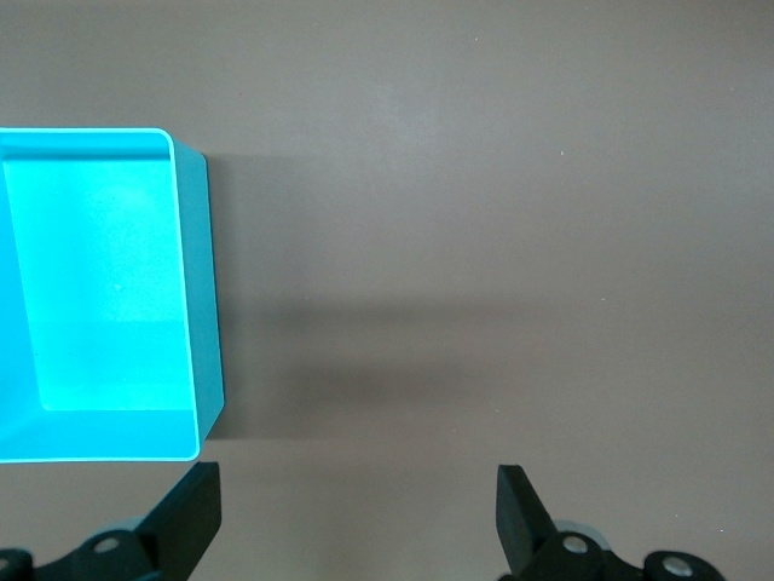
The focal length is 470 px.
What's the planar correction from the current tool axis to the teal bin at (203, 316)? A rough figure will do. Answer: 19 cm left; 1 cm up
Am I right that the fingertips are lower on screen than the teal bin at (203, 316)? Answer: yes
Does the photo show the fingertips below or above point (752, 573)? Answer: above
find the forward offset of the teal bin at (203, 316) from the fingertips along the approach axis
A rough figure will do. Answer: 33 cm
